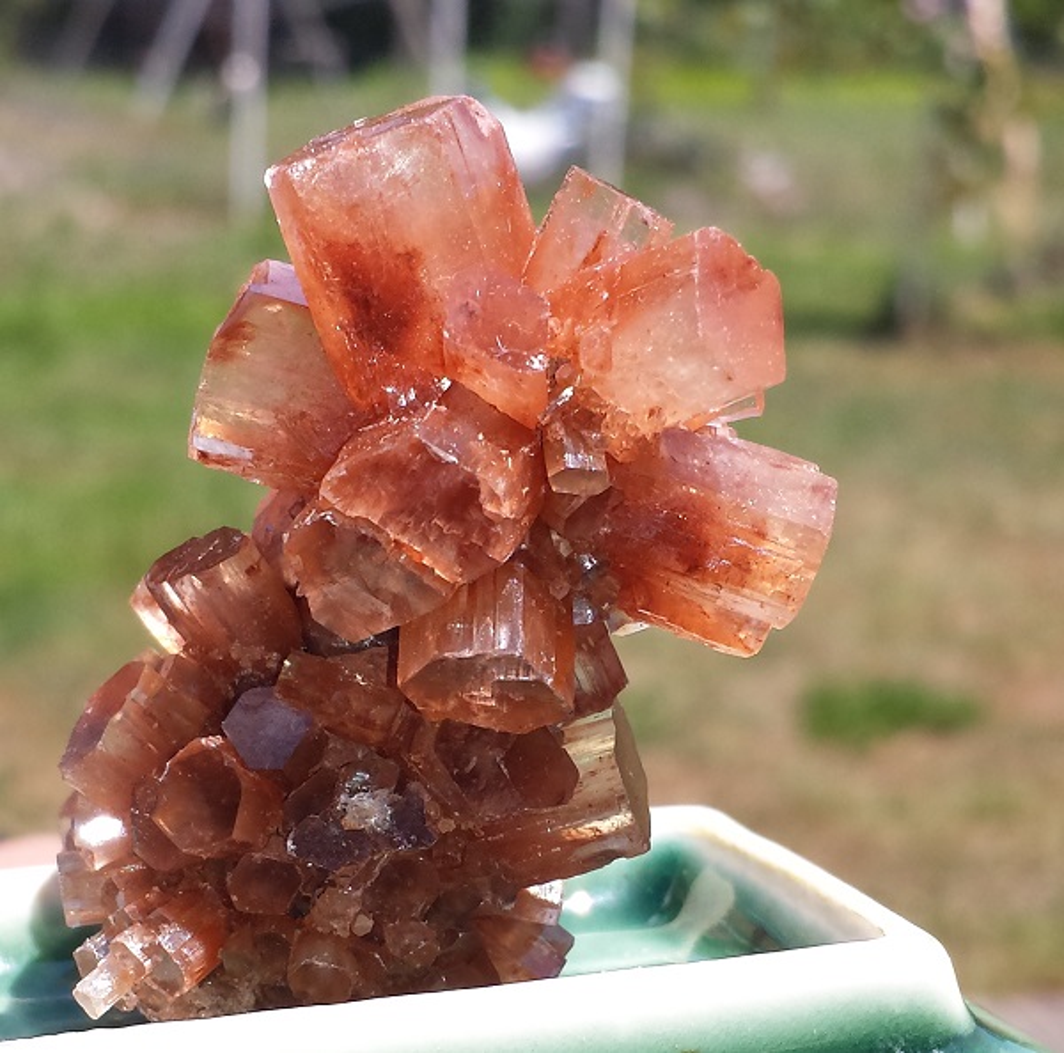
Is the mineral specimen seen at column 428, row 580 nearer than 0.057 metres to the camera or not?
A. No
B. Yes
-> A.
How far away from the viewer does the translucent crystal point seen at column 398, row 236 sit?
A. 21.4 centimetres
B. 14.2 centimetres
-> B.
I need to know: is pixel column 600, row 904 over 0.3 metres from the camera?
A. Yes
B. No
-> B.
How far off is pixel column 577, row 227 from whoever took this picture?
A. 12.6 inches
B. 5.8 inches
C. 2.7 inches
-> B.
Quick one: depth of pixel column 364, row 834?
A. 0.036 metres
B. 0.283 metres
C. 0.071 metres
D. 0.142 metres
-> D.
